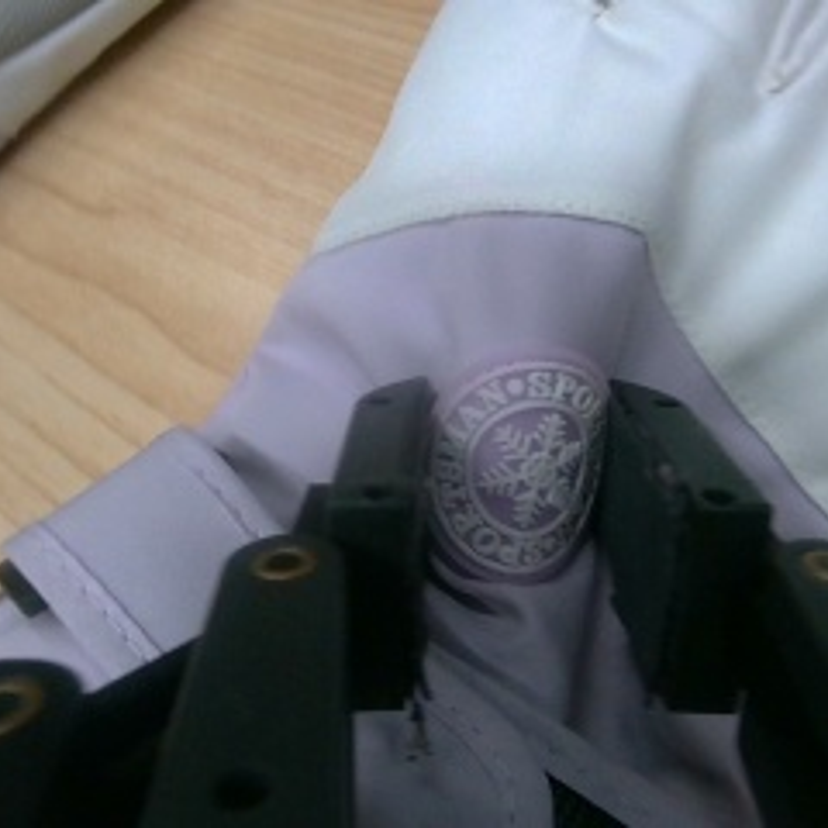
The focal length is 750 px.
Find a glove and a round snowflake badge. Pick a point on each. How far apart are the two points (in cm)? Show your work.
Glove: pixel (746, 191), depth ≈ 10.5 cm
Round snowflake badge: pixel (515, 467), depth ≈ 9.2 cm
Offset in the image plane ≈ 5.1 cm
Depth offset = 10.5 - 9.2 = 1.3 cm
Distance = sqrt(offset in the image plane^2 + depth offset^2) = sqrt(5.1^2 + 1.3^2) = 5.3 cm
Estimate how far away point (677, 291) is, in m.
0.101
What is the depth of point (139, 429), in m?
0.138
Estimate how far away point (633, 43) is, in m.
0.100
